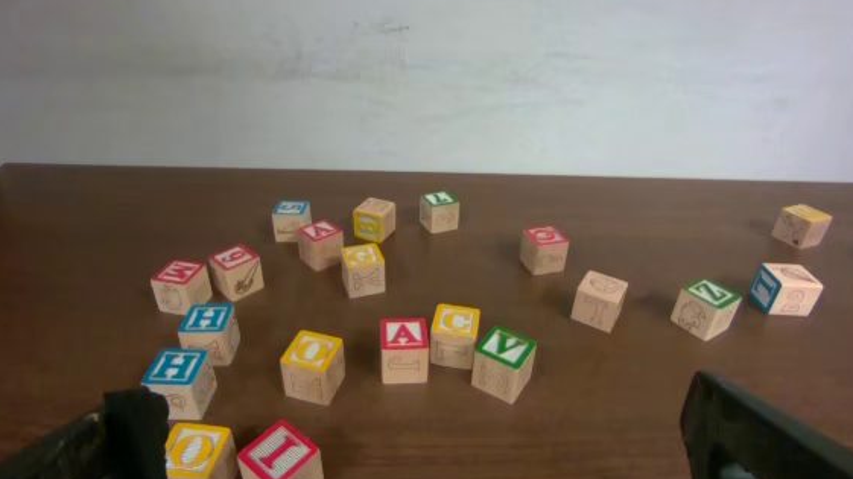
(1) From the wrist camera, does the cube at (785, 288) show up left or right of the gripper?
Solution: right
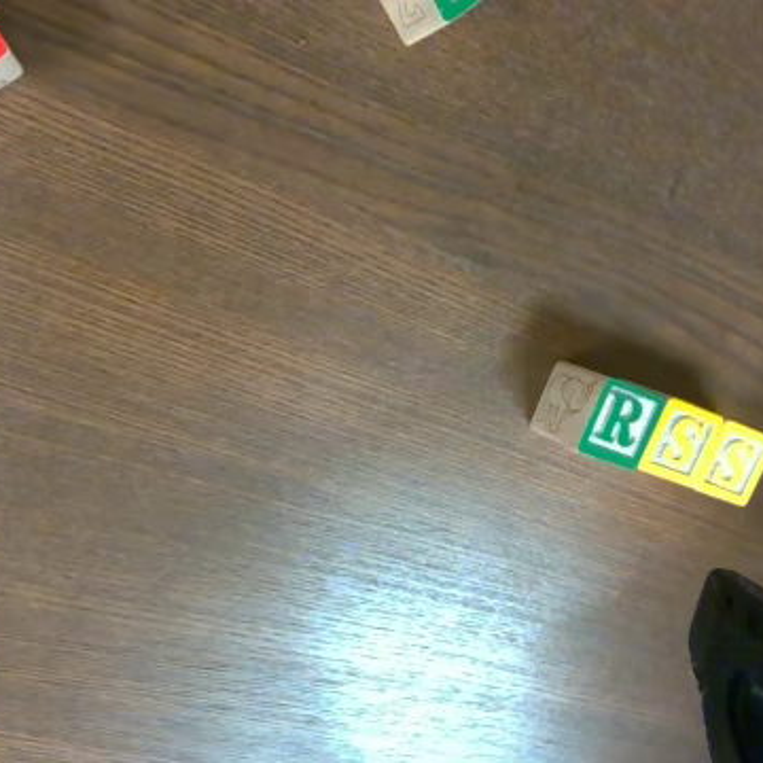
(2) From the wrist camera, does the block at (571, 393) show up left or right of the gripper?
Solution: right
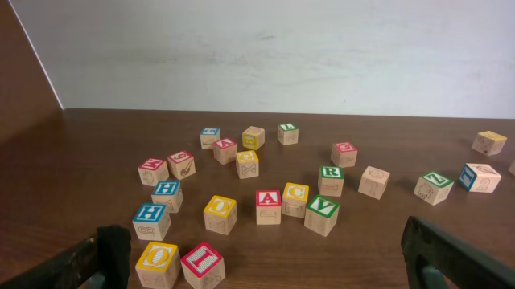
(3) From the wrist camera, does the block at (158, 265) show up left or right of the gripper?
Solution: left
